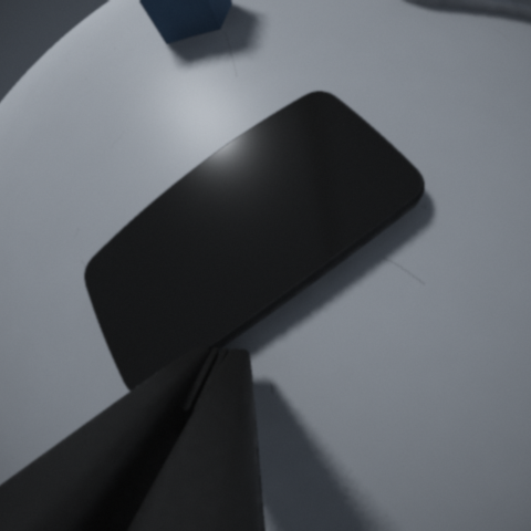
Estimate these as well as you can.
- Can you tell me the distance from the gripper's fingers to the spot at pixel (268, 155)?
- 79 mm
- How far forward, along the gripper's axis, is the phone from the tips of the jaws?
- 17 mm
- Is the phone within 30 mm of the gripper's line of approach?
- No
- How far are the fingers' ends from the spot at pixel (358, 3)?
- 227 mm
- How much should the claw move across and up or down to aim at the spot at pixel (266, 169)?
- Right 13 mm, up 67 mm
- Tool tip moves 60 mm along its heading. Still short of the spot at pixel (266, 169) afterwards?
- No
